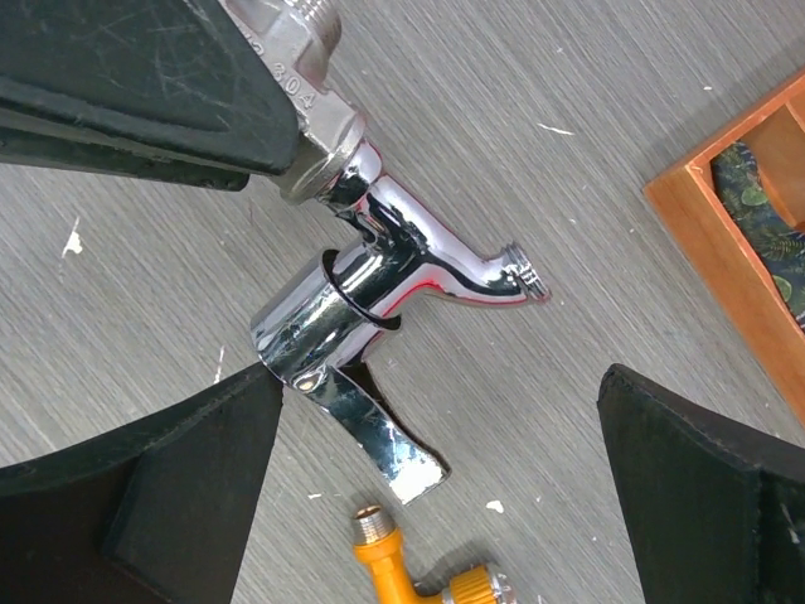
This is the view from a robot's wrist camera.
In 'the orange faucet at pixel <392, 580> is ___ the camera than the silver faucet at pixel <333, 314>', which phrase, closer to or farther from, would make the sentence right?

farther from

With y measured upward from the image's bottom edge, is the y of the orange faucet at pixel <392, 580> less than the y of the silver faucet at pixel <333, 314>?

yes

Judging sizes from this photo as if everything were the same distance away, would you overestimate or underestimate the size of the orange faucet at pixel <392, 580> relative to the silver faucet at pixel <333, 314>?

underestimate

